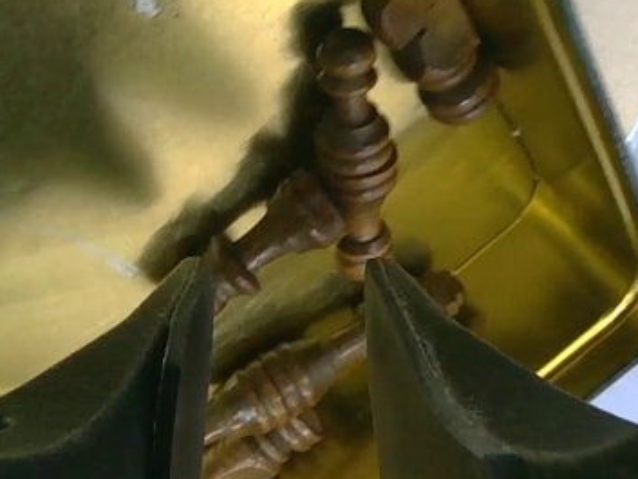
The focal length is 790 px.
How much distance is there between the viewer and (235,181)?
166 mm

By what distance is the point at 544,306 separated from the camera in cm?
20.0

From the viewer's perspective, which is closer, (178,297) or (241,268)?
(178,297)

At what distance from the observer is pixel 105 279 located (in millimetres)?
166

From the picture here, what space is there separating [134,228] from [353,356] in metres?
0.068

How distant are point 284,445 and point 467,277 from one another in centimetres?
6.6

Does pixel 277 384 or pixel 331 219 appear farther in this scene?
pixel 277 384

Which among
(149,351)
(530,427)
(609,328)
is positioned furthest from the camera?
(609,328)

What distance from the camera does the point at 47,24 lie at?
0.404ft

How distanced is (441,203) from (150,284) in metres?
0.075

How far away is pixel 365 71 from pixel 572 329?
0.091 metres

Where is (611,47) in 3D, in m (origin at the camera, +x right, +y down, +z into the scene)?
(0.074, -0.049, 0.197)

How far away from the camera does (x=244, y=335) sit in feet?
0.652

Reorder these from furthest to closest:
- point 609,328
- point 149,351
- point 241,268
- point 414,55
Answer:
point 609,328
point 241,268
point 414,55
point 149,351

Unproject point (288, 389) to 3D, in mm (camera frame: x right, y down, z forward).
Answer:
(-8, 36, 195)

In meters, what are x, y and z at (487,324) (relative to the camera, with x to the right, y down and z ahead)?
(0.044, 0.022, 0.209)

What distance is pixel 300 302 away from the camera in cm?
20.0

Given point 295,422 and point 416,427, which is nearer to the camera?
point 416,427

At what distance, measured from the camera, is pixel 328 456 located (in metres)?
0.213

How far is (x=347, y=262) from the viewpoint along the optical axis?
0.576 feet

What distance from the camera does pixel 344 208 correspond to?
0.161m

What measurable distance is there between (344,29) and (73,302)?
80mm

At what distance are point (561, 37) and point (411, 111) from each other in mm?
67
